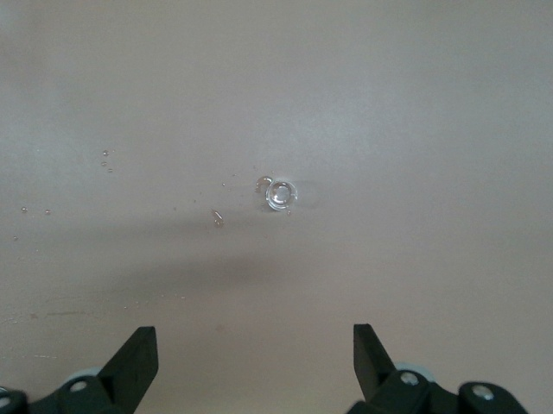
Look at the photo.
Where along the depth axis is point [464, 189], counting from the camera? Reply in plain English. Point [464, 189] sits about 23.5 in away.
Need depth of the small round cup near [279, 194] from the camera. Reply in plain English. Somewhere near 23.4 in.
Tell me the distance from the viewpoint to point [164, 70]. Reply in plain English. It's roughly 22.3 in from the lens.
camera to point [466, 169] distance pls
Reply in plain English. 23.4 in or so.
How far off is point [300, 329] from whoever took this picture? Reply in plain English. Estimated at 24.6 in.
What depth would a depth sensor at the camera report for point [483, 194]? Reply in plain English. Depth: 23.6 in.
